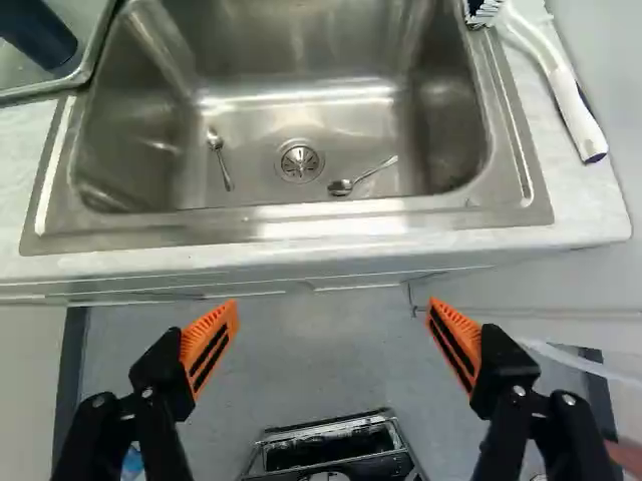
Grasp planning: width of the drain in cm? Approx. 9.4 centimeters
What's the z-distance of the white-handled brush from the camera in cm? Approx. 29.9 centimeters
